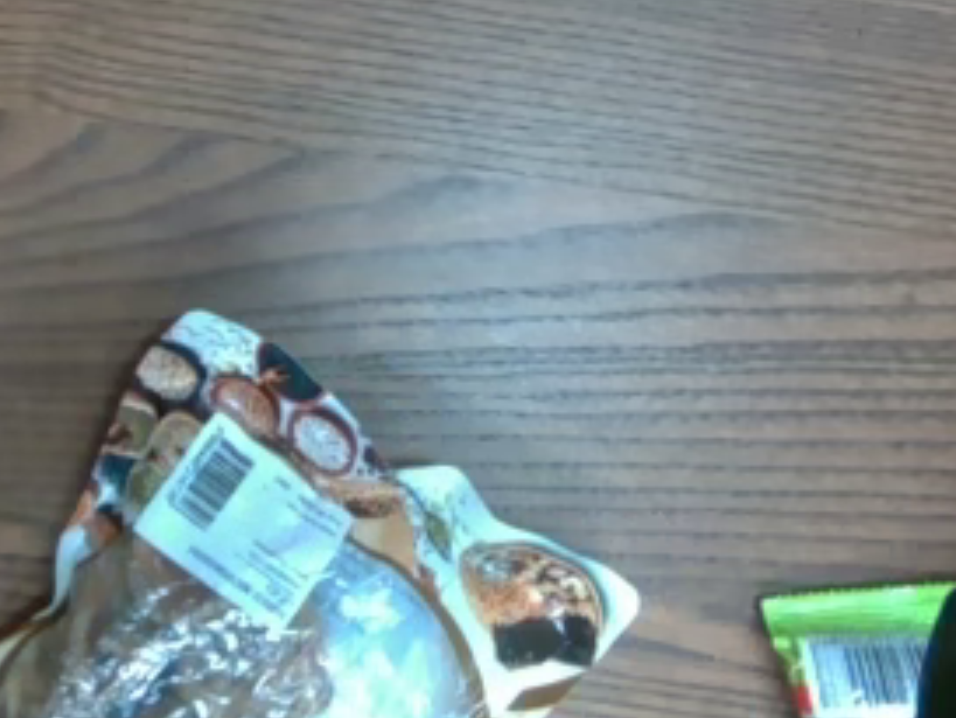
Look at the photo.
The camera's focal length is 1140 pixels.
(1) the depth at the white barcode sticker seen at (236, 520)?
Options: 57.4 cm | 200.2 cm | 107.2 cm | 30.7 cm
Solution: 30.7 cm
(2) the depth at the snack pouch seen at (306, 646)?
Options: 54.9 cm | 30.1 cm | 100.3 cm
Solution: 30.1 cm
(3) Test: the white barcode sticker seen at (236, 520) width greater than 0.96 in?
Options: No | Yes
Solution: Yes
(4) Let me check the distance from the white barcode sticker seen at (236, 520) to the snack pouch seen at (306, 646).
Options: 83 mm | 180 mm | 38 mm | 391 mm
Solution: 38 mm
